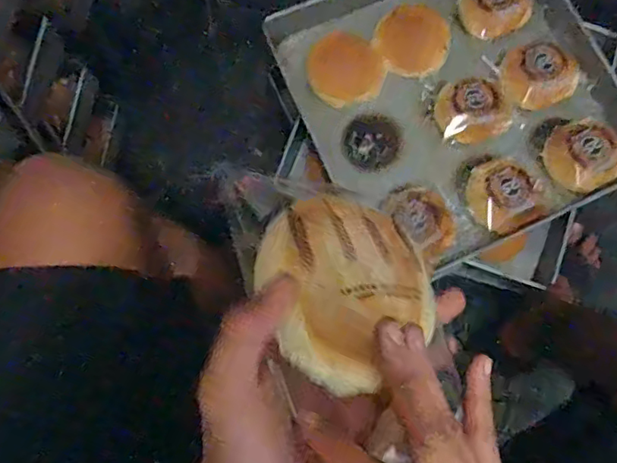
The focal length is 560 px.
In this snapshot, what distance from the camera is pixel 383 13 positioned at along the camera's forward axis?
79.0 centimetres

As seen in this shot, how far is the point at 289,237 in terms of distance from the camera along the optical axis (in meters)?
0.292

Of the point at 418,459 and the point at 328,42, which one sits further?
the point at 328,42

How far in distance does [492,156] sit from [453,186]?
0.069 metres

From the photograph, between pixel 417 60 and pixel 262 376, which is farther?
pixel 417 60

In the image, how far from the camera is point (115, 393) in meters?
0.667

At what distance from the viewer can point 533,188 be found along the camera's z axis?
28.50 inches

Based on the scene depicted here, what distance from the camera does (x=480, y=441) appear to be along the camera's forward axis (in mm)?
288

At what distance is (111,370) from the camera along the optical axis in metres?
0.660

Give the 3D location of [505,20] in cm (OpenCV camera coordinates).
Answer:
(28.1, -30.0, 77.2)

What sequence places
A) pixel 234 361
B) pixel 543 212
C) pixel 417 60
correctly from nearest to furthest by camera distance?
pixel 234 361 < pixel 543 212 < pixel 417 60

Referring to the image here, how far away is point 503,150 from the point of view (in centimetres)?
75.5

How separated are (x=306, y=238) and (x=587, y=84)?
0.644 m

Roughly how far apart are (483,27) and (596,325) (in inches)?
18.00

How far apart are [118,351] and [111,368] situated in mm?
20

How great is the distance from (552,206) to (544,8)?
29.9cm

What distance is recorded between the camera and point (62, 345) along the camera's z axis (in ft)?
2.075

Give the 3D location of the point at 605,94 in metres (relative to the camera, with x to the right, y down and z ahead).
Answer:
(0.414, -0.191, 0.752)

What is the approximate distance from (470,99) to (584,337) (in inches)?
15.11

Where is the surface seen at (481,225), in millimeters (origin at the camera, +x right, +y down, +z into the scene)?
(228, -8, 726)

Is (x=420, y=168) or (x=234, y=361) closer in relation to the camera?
(x=234, y=361)

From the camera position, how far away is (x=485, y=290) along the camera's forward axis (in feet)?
2.963

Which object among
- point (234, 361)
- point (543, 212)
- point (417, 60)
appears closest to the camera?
point (234, 361)
